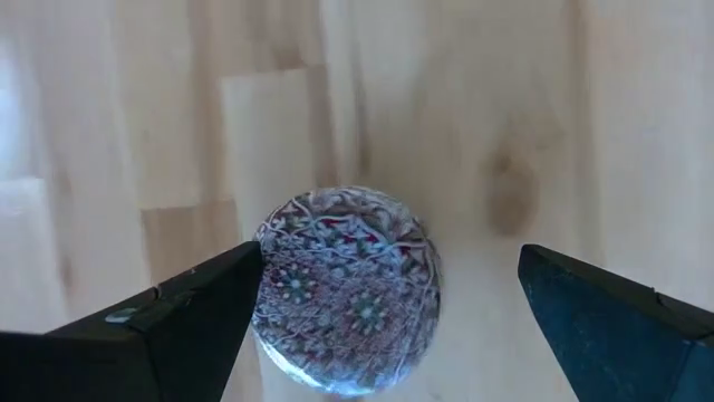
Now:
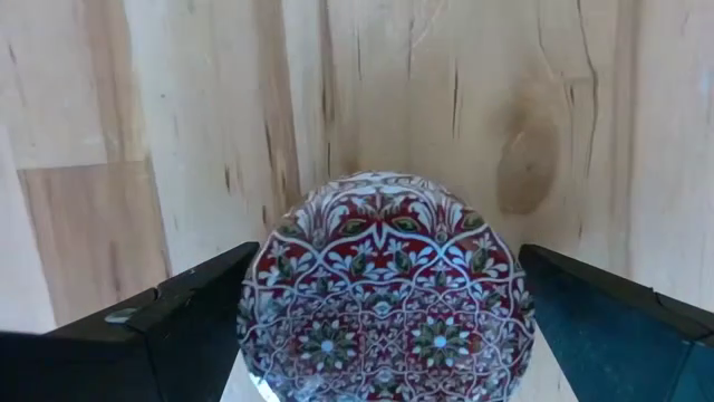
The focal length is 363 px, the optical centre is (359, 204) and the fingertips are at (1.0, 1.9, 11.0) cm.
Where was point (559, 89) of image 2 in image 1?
[533, 142]
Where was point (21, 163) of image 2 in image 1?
[142, 206]
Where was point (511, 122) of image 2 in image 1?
[497, 164]
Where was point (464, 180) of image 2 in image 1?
[462, 208]
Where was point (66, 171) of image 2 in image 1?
[174, 210]
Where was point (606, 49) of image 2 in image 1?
[566, 114]
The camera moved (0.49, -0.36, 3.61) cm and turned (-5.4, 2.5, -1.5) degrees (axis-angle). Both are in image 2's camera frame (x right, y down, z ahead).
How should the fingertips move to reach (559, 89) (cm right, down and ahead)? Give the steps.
In image 1: (533, 142)
Lens distortion: small
With the camera's turn undone = (533, 142) rotated by (5.4, -2.5, 1.5) degrees = (519, 112)
Disparity in x = 519 - 559 = -40 px
Pixels from centre = 519 - 359 = 160 px
Depth = (focal length · move right - pixels from centre · move ahead) / disparity = (363 · 0.49 - 160 · 3.61) / (-40) = (177.87 - 577.6) / (-40) = -399.73 / (-40) = 10.0 cm
Right of the camera = (x - centre x) · depth / focal length = (559 - 359) · 10.0 / 363 = 5.5 cm
Down from the camera = (y - centre y) · depth / focal length = (89 - 204) · 10.0 / 363 = -3.2 cm
Offset = (right, down, depth) - fingertips = (5.5, -3.2, 10.0) - (1.0, 1.9, 11.0) = (4.5, -5.1, -1.0) cm
Would the fingertips close on that exact spot? no
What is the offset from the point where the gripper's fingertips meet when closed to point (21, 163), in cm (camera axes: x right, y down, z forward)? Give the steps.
In image 1: (142, 206)
Lens distortion: small
With the camera's turn undone = (142, 206) rotated by (5.4, -2.5, 1.5) degrees = (119, 165)
Disparity in x = 119 - 21 = 98 px
Pixels from centre = 119 - 359 = -240 px
Depth = (focal length · move right - pixels from centre · move ahead) / disparity = (363 · 0.49 - (-240) · 3.61) / 98 = (177.87 - (-866.4)) / 98 = 1044.27 / 98 = 10.7 cm
Right of the camera = (x - centre x) · depth / focal length = (21 - 359) · 10.7 / 363 = -10.0 cm
Down from the camera = (y - centre y) · depth / focal length = (163 - 204) · 10.7 / 363 = -1.2 cm
Offset = (right, down, depth) - fingertips = (-10.0, -1.2, 10.7) - (1.0, 1.9, 11.0) = (-11.0, -3.1, -0.3) cm
Would the fingertips close on that exact spot? no
